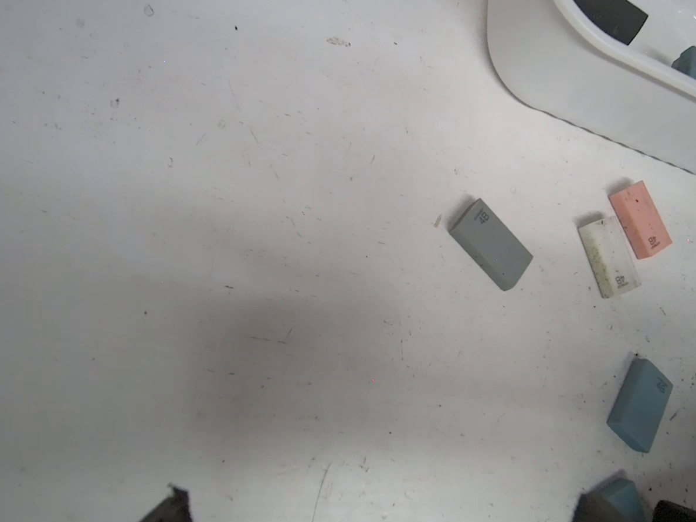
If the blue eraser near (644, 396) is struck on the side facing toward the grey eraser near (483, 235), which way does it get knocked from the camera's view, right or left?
right
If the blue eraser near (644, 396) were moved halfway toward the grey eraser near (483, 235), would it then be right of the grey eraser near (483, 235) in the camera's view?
yes
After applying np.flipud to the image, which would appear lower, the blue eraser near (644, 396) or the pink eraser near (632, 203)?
the pink eraser
